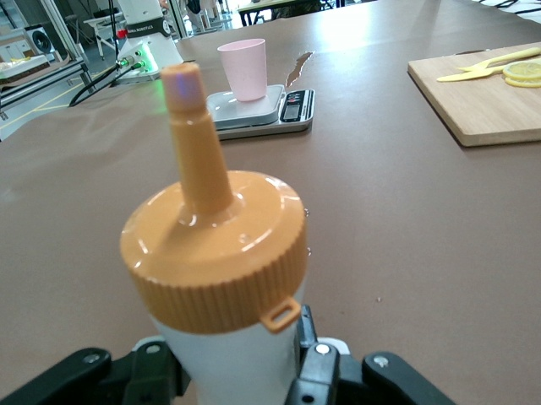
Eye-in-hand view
[request] how long is the long tapered nozzle at (199, 158) actually, not in the image
[reply] about 4 cm
[request] Let's figure out how wide the long tapered nozzle at (199, 158) is.
[reply] about 1 cm
[request] Which sits in front relative to the camera, the scale at (281, 113) or the long tapered nozzle at (199, 158)?
[reply] the long tapered nozzle
